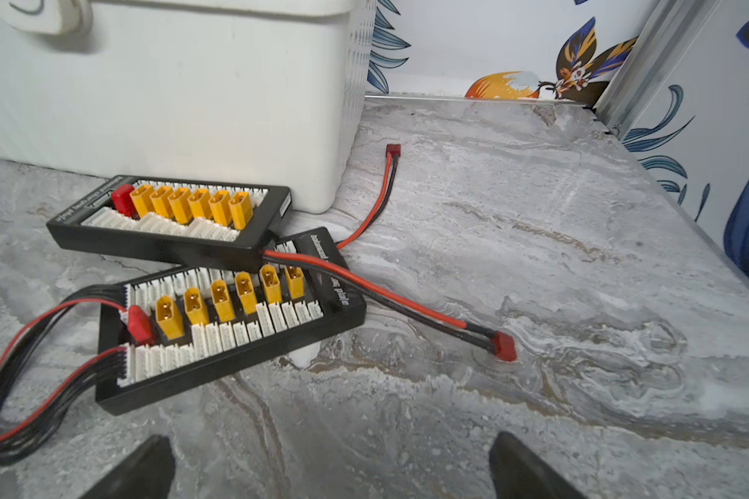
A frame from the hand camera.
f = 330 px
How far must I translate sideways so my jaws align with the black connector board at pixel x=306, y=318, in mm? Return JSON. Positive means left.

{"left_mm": 16}

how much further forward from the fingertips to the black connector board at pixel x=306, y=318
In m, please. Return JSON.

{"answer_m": 0.087}

